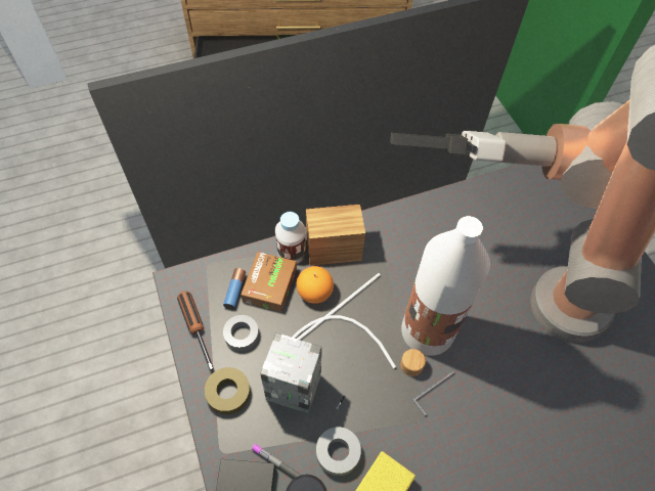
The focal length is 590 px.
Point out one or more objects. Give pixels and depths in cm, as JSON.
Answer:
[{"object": "block", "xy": [335, 234], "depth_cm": 97.4}, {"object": "cylinder", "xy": [412, 362], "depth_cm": 92.6}, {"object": "bottle", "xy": [445, 287], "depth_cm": 77.0}]

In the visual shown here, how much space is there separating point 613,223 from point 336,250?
1.421 feet

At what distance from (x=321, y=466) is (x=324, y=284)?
28.0 centimetres

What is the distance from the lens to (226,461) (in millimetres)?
845

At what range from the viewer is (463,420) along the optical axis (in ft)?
2.970

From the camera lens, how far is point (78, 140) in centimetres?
210.0

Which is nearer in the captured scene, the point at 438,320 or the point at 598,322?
the point at 438,320

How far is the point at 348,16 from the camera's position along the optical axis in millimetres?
2179

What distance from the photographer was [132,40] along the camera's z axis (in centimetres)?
239.1

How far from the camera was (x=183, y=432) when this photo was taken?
5.138ft

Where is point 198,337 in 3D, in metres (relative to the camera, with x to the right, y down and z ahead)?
(-0.210, 0.148, 0.953)

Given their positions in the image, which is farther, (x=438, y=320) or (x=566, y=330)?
(x=566, y=330)

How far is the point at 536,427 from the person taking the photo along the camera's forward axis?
90.3 centimetres

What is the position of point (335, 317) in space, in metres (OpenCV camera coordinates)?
(0.013, 0.121, 0.987)

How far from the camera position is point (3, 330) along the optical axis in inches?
67.24

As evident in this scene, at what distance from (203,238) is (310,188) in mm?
296

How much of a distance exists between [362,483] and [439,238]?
1.187ft
